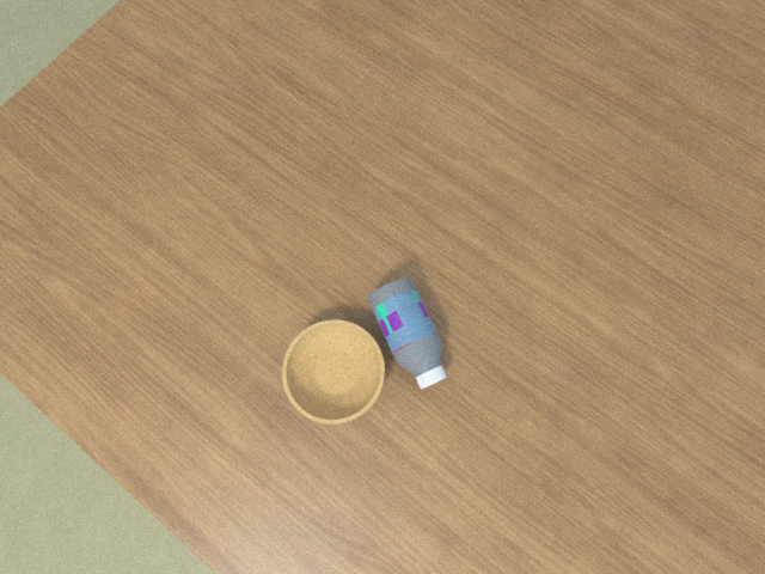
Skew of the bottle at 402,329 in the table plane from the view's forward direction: 25°
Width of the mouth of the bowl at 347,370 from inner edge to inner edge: 9.8 cm
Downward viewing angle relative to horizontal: 76°
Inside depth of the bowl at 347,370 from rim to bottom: 2.9 cm
